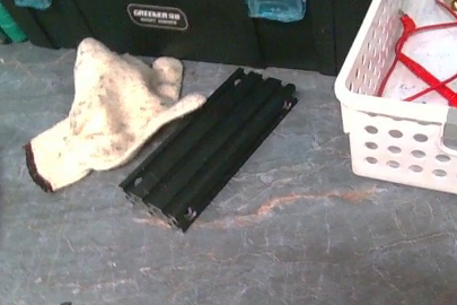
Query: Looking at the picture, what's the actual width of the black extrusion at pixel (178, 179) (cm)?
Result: Just about 5.7 cm.
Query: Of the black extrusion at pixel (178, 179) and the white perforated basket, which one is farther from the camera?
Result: The black extrusion is further away.
